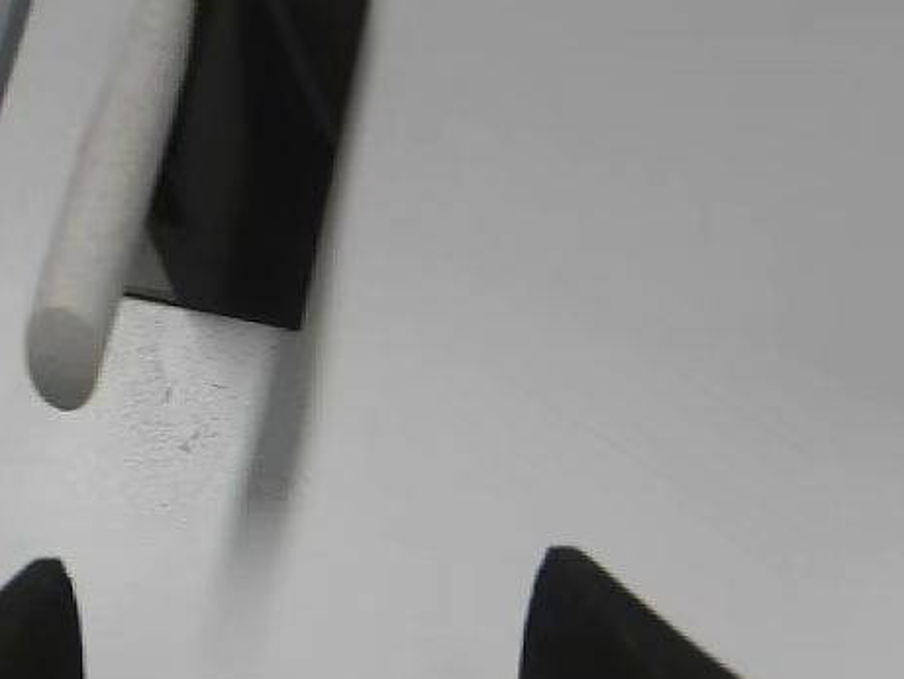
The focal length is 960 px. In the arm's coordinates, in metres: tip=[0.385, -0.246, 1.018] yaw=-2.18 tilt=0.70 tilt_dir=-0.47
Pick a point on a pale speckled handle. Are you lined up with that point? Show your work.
Pale speckled handle: pixel (122, 150)
Spot straight below the gripper: (375, 674)
Offset right in the picture ≈ -0.052 m
Offset up in the picture ≈ 0.121 m
Picture right, in the arm's axes = (cos(yaw), sin(yaw)) = (cos(-2.18), sin(-2.18)) = (-0.572, -0.820)
Picture up, in the arm's axes = (-sin(yaw), cos(yaw)) = (0.820, -0.572)
Move = offset right · picture right + offset up · picture up = -0.052 · (-0.572, -0.820) + 0.121 · (0.820, -0.572) = (0.129, -0.027) m
New position = tip + move = (0.385, -0.246) + (0.129, -0.027) = (0.514, -0.273) m
Distance to move = √(0.129² + (-0.027)²) = 0.132 m
Lined up (within 0.02 m)? 0.132 ≥ 0.02, so no
